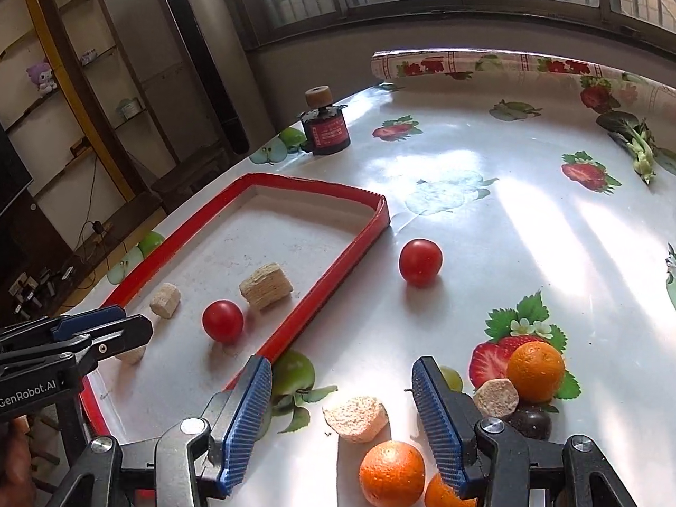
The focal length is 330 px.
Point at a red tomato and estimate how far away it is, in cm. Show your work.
Location: (420, 260)
Edges: (409, 283), (430, 240)
Span in pixels = √((430 − 409)² + (283 − 240)²) = 48 px
Real span ≈ 3.4 cm
Distance from the camera = focal length × real span / span in pixels = 330 × 3.4 / 48 = 23.4 cm
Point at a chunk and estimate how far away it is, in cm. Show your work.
Location: (268, 285)
Edges: (245, 299), (285, 274)
Span in pixels = √((285 − 245)² + (299 − 274)²) = 47 px
Real span ≈ 3.6 cm
Distance from the camera = focal length × real span / span in pixels = 330 × 3.6 / 47 = 25.3 cm
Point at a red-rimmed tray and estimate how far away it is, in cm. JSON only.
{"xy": [344, 209], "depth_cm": 31.4}
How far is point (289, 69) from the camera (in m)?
1.66
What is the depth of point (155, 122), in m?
1.60
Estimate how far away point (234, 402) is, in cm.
8.9
